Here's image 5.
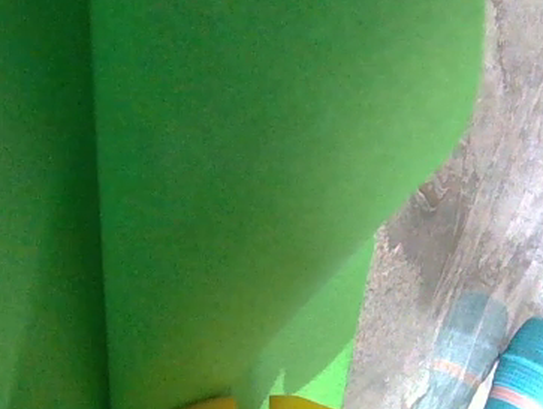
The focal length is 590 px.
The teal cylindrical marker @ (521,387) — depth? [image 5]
41.3 centimeters

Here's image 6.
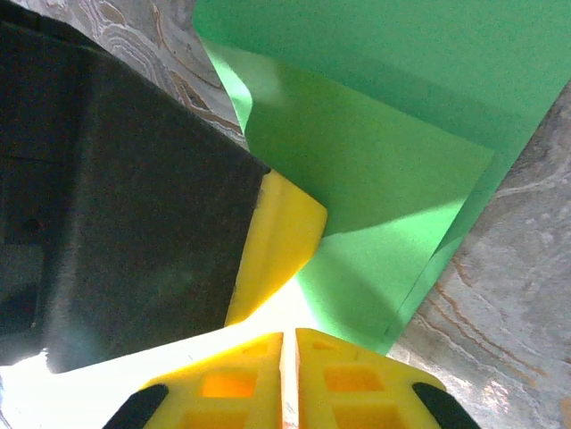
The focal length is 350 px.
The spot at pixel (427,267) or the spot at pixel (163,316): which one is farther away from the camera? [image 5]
the spot at pixel (427,267)

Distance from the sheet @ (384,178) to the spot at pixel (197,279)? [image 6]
5.4 centimeters

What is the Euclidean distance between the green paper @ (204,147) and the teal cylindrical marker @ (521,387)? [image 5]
40.9 centimeters

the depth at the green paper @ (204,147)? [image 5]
7.0 centimeters

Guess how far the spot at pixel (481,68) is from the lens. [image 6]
7.8 centimeters

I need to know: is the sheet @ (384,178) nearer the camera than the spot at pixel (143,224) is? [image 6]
no

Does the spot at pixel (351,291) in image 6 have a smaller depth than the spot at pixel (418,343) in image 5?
yes

